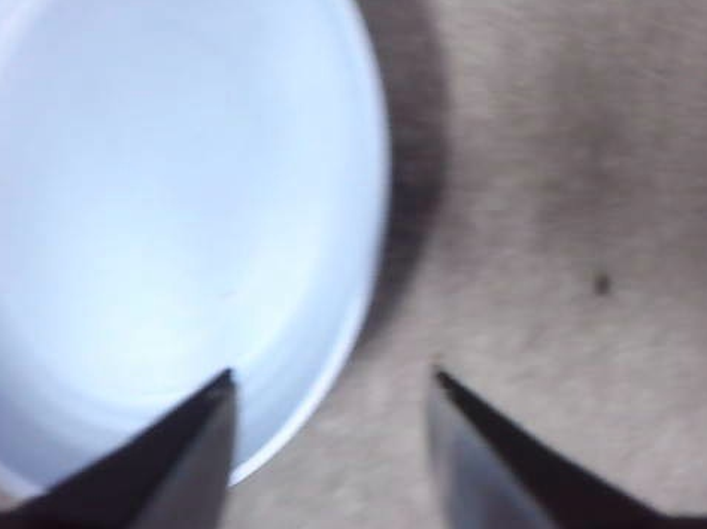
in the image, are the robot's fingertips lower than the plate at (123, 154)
yes

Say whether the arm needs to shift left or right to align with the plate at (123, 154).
left

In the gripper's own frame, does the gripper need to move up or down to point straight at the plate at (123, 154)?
up

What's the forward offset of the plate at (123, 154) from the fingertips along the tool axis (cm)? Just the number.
12.2

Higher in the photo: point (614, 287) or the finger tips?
point (614, 287)

